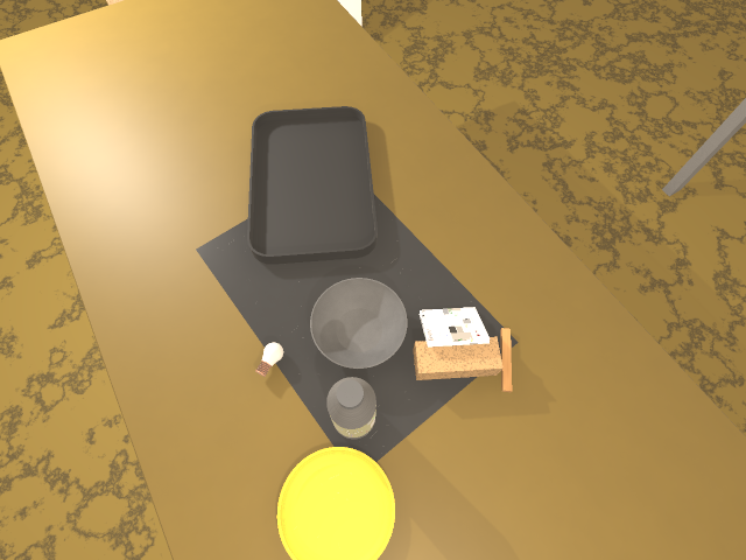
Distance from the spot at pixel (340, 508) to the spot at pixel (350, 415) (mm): 147
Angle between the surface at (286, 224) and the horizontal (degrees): 0
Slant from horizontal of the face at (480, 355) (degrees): 0
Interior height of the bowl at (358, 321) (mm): 36
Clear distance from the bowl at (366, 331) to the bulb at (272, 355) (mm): 50
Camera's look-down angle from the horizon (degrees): 63
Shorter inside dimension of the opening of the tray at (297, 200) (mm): 203
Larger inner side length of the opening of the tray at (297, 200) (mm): 311
